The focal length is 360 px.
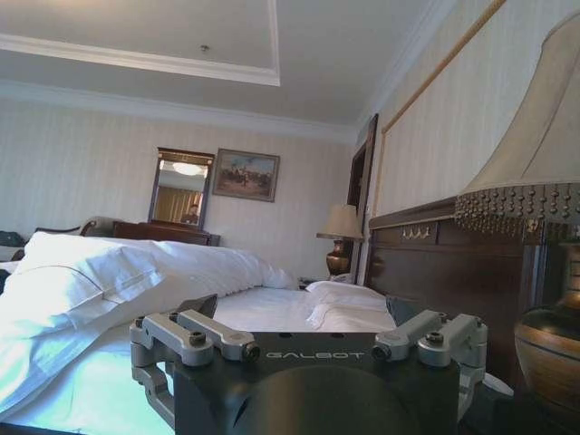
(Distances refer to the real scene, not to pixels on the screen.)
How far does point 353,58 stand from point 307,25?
53.7cm

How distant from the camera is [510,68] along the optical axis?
118.9cm

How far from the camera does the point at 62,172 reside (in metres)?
4.420

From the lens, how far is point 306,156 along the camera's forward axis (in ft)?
14.512

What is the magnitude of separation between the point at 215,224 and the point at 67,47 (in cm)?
237.1

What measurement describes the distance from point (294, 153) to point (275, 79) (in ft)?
3.613

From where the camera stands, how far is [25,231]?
436.9cm

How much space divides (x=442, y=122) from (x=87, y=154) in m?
4.251

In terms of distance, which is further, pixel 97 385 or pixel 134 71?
pixel 134 71

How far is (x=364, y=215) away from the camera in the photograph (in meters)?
3.229

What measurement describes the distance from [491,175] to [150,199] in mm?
4332

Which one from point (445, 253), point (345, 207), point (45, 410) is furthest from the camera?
point (345, 207)

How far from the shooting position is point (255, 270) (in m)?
2.107

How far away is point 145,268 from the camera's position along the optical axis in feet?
3.730

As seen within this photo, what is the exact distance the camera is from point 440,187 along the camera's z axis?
163.0cm

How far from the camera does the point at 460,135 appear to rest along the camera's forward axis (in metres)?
1.491

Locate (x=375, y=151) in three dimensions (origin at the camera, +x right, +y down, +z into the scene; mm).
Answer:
(822, -621, 3203)

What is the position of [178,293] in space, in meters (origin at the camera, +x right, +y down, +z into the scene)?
(-0.426, 0.294, 1.427)

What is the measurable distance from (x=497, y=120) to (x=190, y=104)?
3850mm

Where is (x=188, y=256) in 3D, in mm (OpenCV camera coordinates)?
(-452, 167, 1656)

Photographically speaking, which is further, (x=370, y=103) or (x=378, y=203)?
(x=370, y=103)

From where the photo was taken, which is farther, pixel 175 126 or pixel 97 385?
pixel 175 126

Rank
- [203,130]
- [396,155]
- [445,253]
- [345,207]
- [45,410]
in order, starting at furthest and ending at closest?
[203,130]
[345,207]
[396,155]
[445,253]
[45,410]
